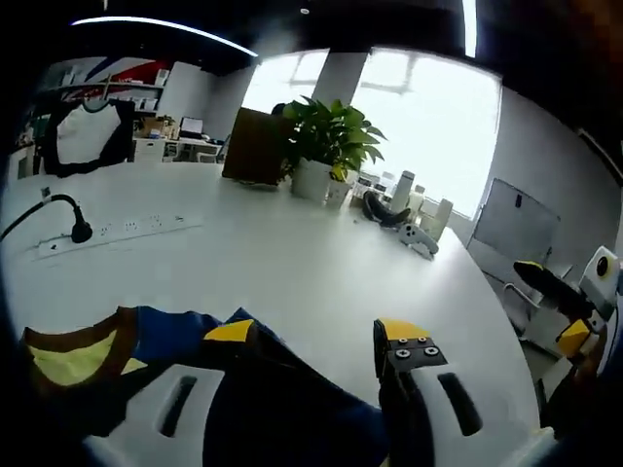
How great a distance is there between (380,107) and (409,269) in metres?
2.299

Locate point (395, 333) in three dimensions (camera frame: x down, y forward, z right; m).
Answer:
(0.055, 0.094, 0.041)

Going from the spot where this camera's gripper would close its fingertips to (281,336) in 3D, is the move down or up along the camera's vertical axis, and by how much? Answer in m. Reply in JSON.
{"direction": "down", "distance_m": 0.036}

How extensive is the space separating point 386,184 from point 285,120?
3.720ft

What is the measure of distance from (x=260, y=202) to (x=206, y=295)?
1.130 ft

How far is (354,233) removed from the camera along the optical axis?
473mm

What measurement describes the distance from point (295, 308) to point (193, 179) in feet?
1.702

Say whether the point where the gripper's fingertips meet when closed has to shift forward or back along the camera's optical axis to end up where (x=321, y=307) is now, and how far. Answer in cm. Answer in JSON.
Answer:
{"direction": "forward", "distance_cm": 7.7}

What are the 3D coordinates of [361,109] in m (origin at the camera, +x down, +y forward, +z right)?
(-1.478, 2.121, 0.514)

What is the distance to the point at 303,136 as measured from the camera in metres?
0.601

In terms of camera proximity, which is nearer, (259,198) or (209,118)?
(259,198)

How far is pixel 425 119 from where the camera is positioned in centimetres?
174.3

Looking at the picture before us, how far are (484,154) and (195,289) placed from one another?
2.360 metres

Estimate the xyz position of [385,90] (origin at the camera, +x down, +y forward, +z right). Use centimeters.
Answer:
(-167.0, 191.3, 79.3)

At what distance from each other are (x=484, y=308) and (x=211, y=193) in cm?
65.7

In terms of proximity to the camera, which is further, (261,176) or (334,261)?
(261,176)

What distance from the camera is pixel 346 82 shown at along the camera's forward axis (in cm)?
211.7

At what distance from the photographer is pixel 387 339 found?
0.292 ft

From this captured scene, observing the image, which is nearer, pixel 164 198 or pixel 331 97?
pixel 164 198

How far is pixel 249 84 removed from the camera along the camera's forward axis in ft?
10.056

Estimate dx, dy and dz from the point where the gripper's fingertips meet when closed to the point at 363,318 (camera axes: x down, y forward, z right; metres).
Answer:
(0.044, 0.078, 0.050)

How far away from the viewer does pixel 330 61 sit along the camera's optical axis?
216.0 centimetres

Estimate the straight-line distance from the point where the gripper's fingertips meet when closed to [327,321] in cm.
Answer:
7.2

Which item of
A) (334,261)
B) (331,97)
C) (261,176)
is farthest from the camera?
(331,97)

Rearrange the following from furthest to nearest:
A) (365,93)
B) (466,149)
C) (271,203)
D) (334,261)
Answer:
(365,93) > (466,149) > (271,203) > (334,261)

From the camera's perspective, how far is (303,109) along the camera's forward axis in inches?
23.15

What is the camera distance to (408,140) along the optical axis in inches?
75.02
